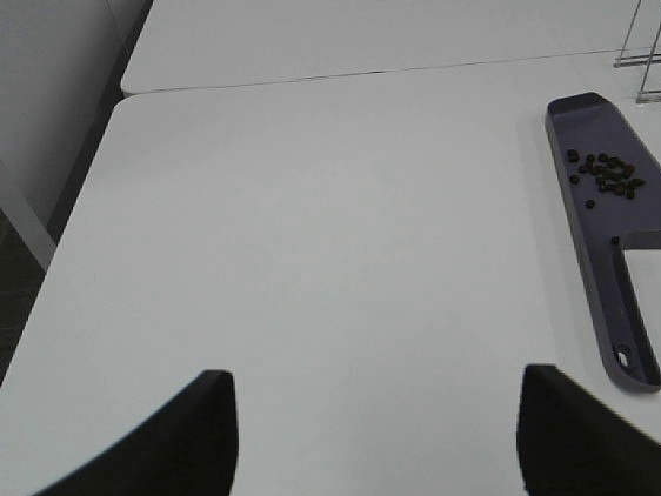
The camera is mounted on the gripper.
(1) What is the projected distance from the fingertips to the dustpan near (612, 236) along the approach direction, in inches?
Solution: 13.8 inches.
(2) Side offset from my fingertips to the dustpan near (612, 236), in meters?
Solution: 0.201 meters to the right.
